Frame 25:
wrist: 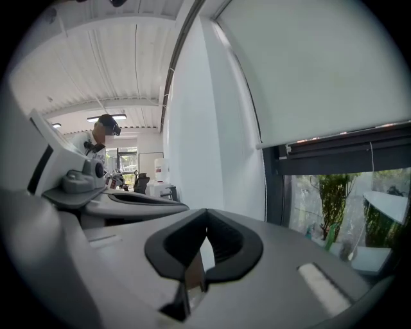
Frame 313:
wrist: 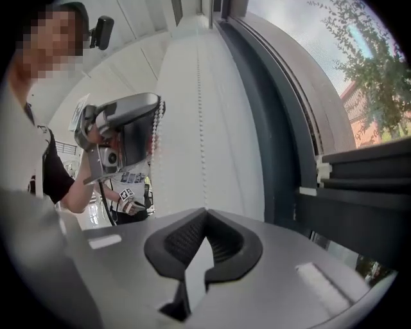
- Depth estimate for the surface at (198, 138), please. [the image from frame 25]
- Approx. 40.2 cm
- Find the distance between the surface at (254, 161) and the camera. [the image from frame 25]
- Approx. 34.4 cm
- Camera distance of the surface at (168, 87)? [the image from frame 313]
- Approx. 20.4 cm
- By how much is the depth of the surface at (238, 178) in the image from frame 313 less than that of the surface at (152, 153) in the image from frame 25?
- 319.9 cm
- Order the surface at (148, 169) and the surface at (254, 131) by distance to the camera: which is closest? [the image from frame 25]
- The surface at (254, 131)
